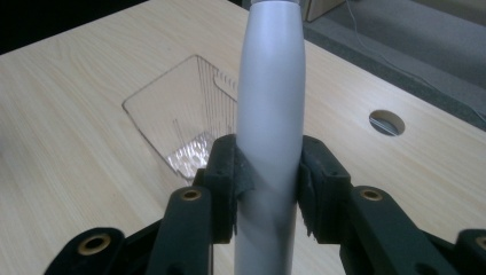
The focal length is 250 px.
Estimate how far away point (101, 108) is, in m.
0.365
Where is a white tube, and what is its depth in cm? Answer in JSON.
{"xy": [272, 69], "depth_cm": 8.1}
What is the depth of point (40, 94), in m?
0.379
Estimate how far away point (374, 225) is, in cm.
5.7
